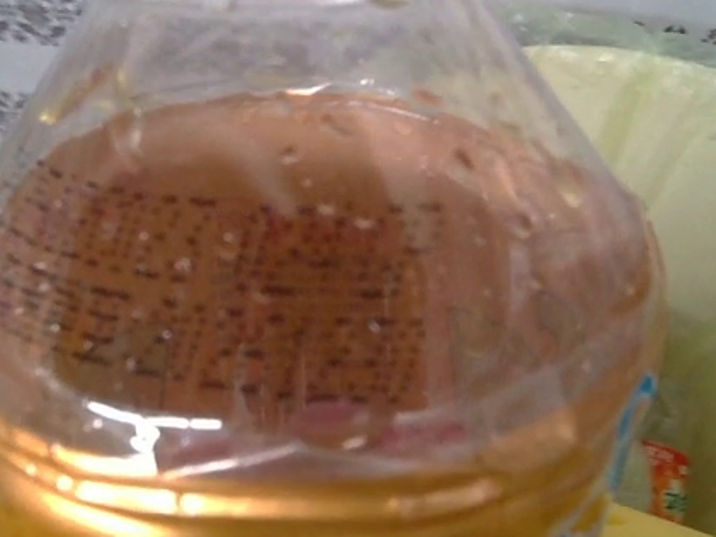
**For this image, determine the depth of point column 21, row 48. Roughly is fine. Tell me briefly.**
The z-distance from the camera to point column 21, row 48 is 61 cm.

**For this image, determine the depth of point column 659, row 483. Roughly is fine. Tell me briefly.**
The z-distance from the camera to point column 659, row 483 is 38 cm.

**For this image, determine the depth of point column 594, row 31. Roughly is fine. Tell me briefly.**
The z-distance from the camera to point column 594, row 31 is 34 cm.

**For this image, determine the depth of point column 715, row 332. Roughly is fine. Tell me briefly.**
The z-distance from the camera to point column 715, row 332 is 39 cm.

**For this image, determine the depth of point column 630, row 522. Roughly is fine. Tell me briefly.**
The z-distance from the camera to point column 630, row 522 is 8 cm.

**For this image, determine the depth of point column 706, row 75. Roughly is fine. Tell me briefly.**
The z-distance from the camera to point column 706, row 75 is 32 cm.

